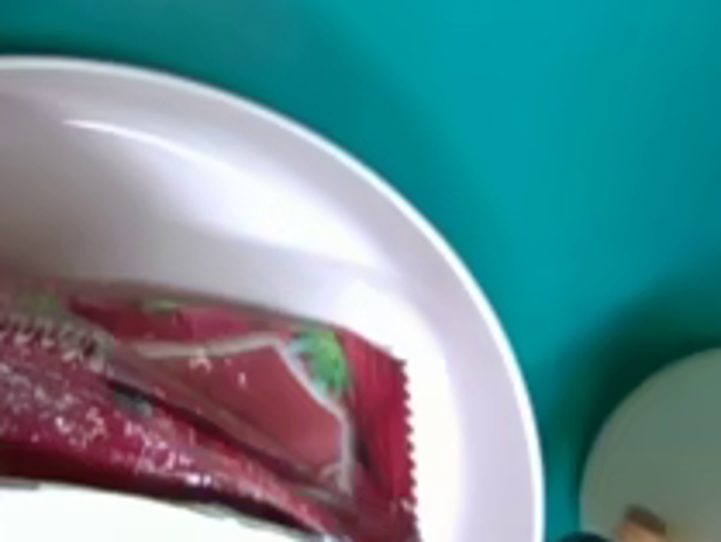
In camera coordinates, the spot at <505, 253> has a depth of 8.6 inches.
Of the pair the spot at <174, 388> and the spot at <381, 433>, the one farther out is the spot at <381, 433>.
Between the spot at <526, 219> and the spot at <225, 343>, the object deeper in the scene is the spot at <526, 219>.
The depth of the spot at <467, 526> is 8.9 inches.
The segment joining the spot at <174, 388> and the spot at <526, 219> has a length of 3.1 inches.
From the spot at <505, 253> to the spot at <467, 526> it is 2.1 inches.
The camera is separated from the spot at <626, 488> by 8.7 inches.
